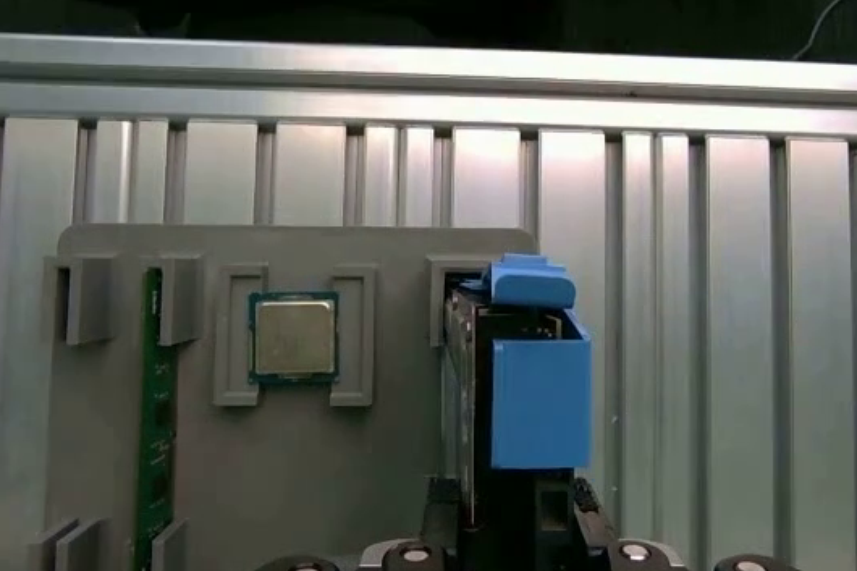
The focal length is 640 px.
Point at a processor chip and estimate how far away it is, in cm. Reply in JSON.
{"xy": [293, 324], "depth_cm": 26.0}
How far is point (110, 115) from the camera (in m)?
0.28
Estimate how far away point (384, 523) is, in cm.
27.0
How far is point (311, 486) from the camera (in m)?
0.27
